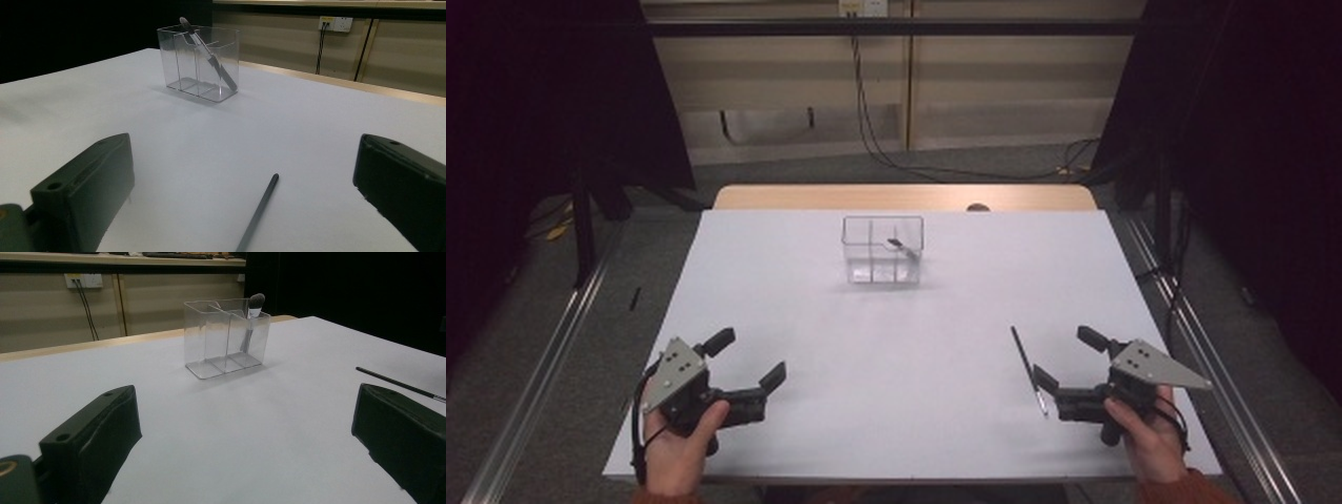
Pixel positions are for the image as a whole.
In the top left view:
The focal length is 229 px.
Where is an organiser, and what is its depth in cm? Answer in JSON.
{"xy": [198, 62], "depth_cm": 34.3}
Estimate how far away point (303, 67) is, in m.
1.482
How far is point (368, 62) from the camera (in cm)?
129.0
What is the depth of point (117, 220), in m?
0.183
